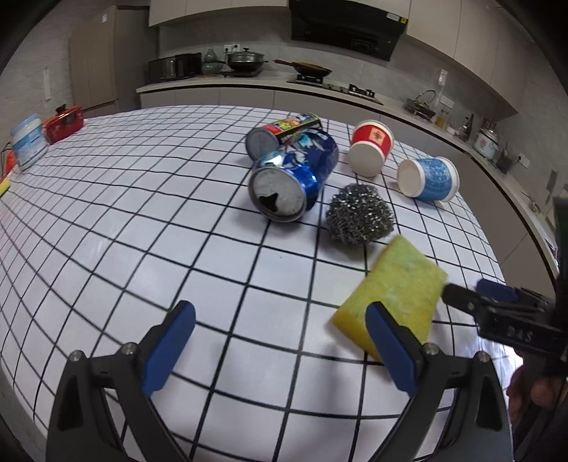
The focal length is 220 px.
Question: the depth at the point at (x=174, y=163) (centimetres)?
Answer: Roughly 25.7cm from the viewpoint.

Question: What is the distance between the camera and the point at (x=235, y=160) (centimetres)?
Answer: About 27.0cm.

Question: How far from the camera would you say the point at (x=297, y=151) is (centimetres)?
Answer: That's 16.6cm.

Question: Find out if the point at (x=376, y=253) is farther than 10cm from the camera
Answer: Yes.

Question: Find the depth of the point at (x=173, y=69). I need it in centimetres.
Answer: It's about 129.1cm away.

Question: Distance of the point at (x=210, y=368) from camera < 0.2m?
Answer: Yes.

